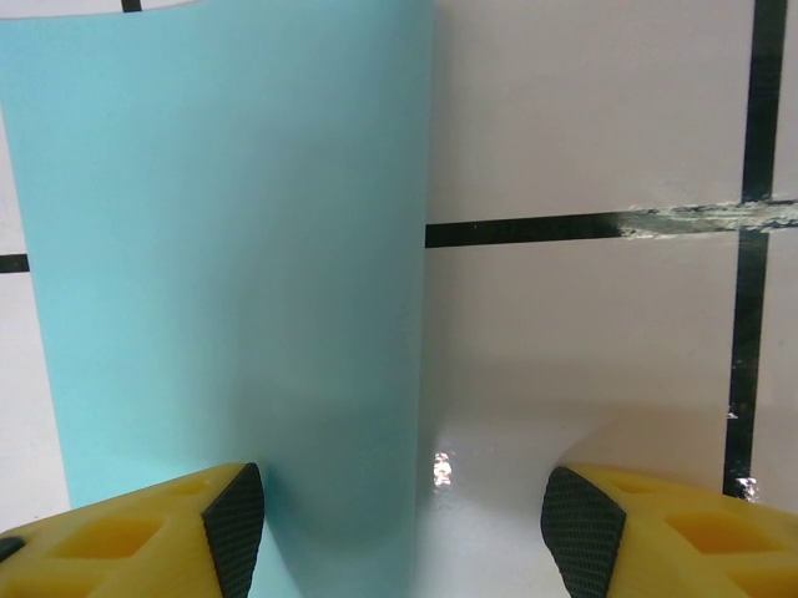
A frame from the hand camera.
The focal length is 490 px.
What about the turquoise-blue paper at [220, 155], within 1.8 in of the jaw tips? No
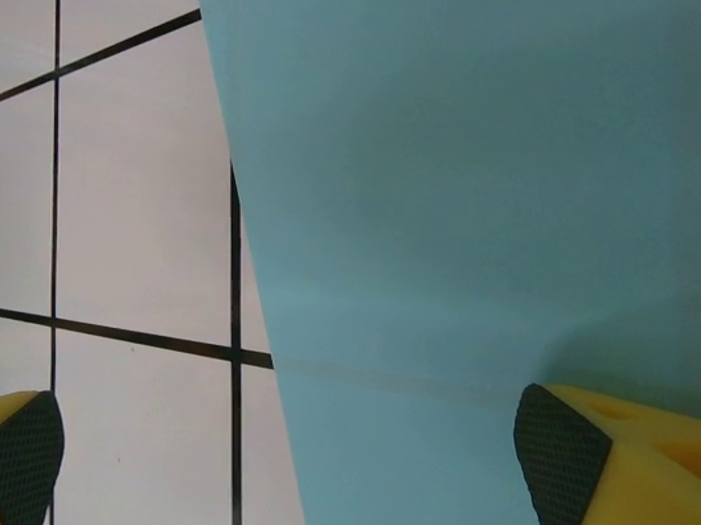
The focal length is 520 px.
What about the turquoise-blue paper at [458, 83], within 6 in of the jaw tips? Yes
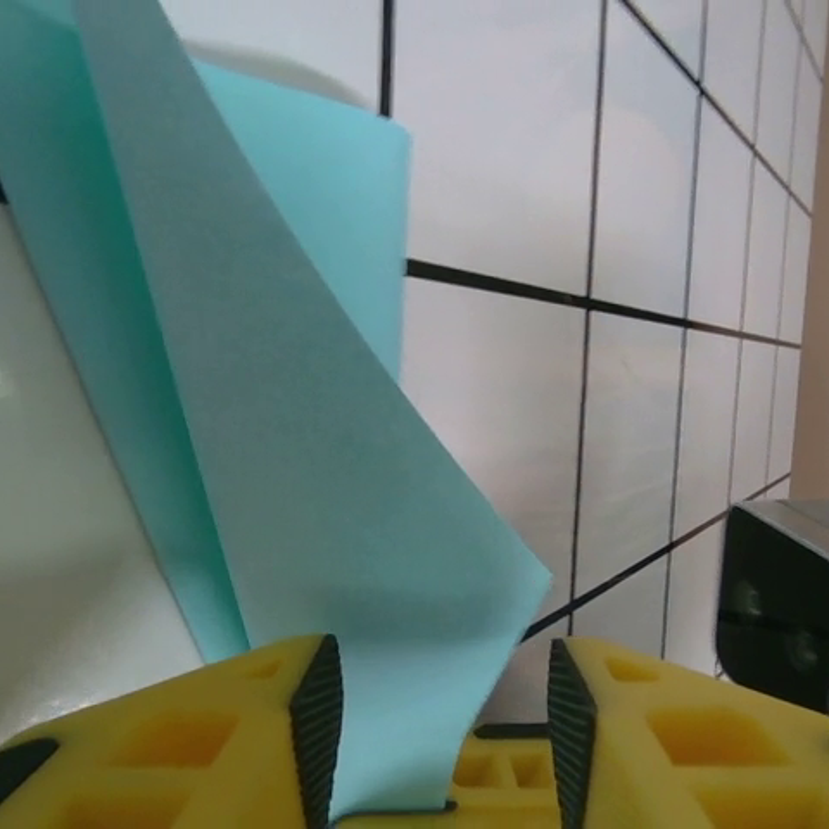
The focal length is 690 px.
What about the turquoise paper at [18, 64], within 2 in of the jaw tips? No
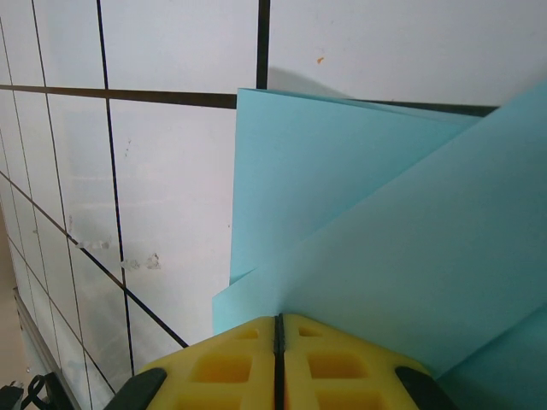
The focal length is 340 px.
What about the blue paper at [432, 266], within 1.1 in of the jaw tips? No
